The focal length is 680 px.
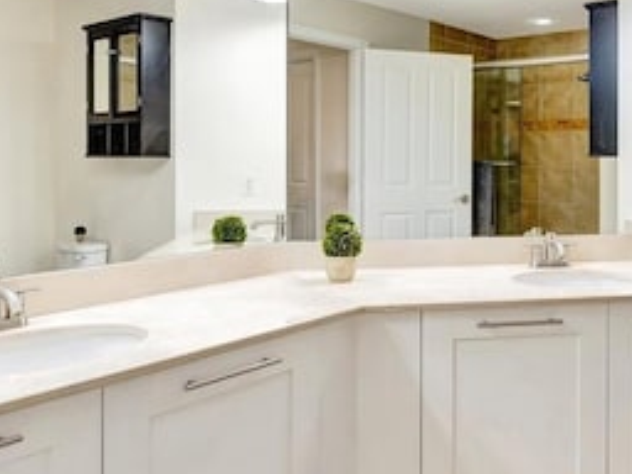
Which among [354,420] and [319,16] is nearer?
[354,420]

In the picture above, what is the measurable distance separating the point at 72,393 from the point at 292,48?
139 centimetres

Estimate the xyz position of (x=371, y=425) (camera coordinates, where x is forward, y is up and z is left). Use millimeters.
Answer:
(1845, -488, -160)

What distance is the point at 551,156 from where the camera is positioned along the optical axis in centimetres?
239

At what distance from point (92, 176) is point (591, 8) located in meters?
1.74

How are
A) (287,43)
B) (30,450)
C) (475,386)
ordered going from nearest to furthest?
(30,450) < (475,386) < (287,43)

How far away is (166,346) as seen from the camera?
1513 millimetres

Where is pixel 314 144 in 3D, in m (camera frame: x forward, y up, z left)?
(2.37, 0.32, -0.01)

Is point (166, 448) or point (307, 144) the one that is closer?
point (166, 448)

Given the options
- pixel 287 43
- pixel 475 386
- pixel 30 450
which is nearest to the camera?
pixel 30 450

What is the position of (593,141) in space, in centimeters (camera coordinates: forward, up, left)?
(236, 35, -103)

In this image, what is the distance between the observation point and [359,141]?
2.40m

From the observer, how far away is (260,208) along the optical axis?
2327mm

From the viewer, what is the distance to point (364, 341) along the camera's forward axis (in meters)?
1.83

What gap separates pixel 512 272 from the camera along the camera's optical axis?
228 centimetres

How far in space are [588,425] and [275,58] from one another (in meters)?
1.50

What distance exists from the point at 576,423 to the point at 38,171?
1549 millimetres

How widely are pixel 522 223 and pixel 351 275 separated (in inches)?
28.0

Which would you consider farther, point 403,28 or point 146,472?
point 403,28

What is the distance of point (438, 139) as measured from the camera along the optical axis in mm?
2424

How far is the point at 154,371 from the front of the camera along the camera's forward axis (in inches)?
56.3

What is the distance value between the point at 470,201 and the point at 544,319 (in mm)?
715

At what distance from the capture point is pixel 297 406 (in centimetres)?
170
